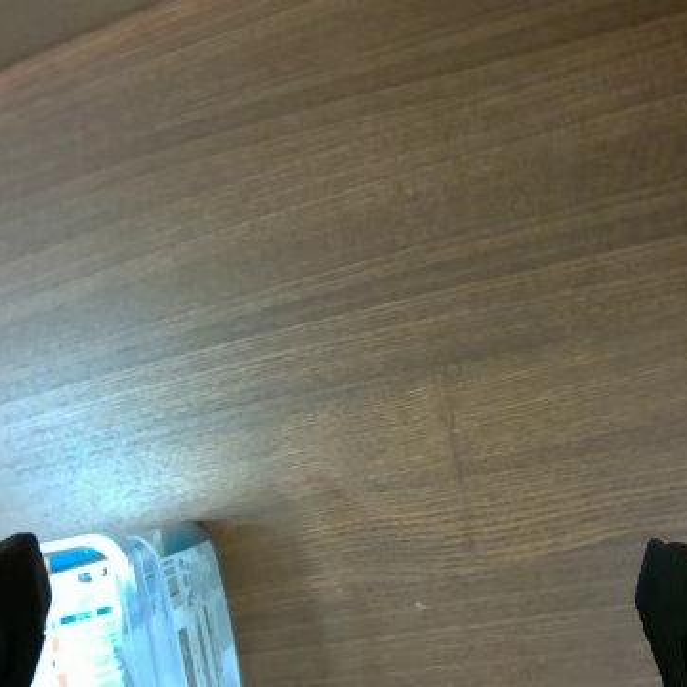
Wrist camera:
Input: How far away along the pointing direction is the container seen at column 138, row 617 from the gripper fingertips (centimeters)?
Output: 12.2 centimeters
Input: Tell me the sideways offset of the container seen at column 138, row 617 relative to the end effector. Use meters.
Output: Left 0.097 meters
